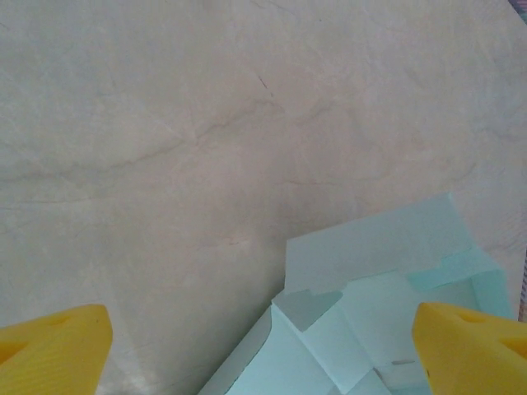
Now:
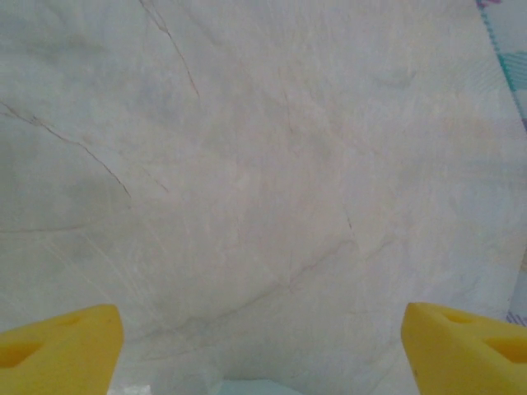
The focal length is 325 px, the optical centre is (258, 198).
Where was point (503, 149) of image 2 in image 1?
[474, 15]
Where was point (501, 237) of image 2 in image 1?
[499, 120]
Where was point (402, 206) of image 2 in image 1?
[334, 69]
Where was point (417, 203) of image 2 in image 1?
[356, 68]
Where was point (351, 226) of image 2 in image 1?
[266, 85]
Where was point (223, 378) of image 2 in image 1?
[136, 233]
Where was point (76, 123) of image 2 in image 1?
out of view
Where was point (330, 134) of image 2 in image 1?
out of view
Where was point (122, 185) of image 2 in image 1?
out of view
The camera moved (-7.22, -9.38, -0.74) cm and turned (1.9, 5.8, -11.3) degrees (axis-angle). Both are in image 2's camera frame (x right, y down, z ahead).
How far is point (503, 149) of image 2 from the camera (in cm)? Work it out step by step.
Same point in image 1: (474, 15)
Lens distortion: small
Without the rotation = (474, 15) rotated by (-1.9, -5.8, 11.3) degrees = (454, 79)
Disparity in y = 79 − 149 = -70 px
Pixels from centre = 79 − 198 = -119 px
Depth = (focal length × move down − pixels from centre × move ahead) ÷ disparity = (325 × (-9.38) − (-119) × (-0.74)) ÷ (-70) = (-3048.5 − 88.06) ÷ (-70) = -3136.56 ÷ (-70) = 44.8 cm
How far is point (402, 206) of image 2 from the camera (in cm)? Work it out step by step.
Same point in image 1: (334, 69)
Lens distortion: small
Without the rotation = (334, 69) rotated by (-1.9, -5.8, 11.3) degrees = (321, 97)
Disparity in y = 97 − 206 = -109 px
Pixels from centre = 97 − 198 = -101 px
Depth = (focal length × move down − pixels from centre × move ahead) ÷ disparity = (325 × (-9.38) − (-101) × (-0.74)) ÷ (-109) = (-3048.5 − 74.74) ÷ (-109) = -3123.24 ÷ (-109) = 28.7 cm
